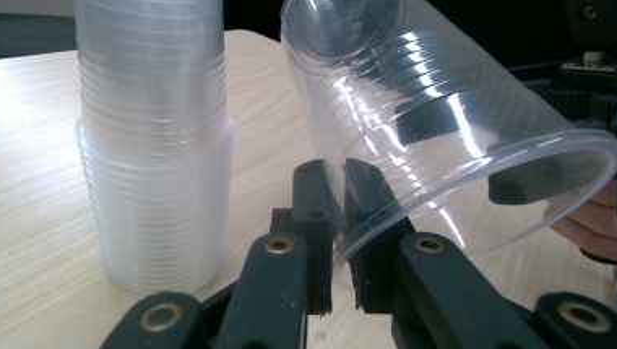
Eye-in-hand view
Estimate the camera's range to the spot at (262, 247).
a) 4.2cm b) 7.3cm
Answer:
b) 7.3cm
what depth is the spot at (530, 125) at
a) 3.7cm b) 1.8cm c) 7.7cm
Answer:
c) 7.7cm
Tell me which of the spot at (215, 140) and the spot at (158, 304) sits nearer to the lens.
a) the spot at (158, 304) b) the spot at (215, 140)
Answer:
a) the spot at (158, 304)
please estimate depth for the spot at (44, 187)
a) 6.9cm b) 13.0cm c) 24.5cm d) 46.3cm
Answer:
c) 24.5cm
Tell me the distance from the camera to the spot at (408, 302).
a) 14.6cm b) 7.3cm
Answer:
b) 7.3cm
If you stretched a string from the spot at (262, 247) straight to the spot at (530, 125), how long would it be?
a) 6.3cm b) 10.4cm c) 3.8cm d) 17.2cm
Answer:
a) 6.3cm
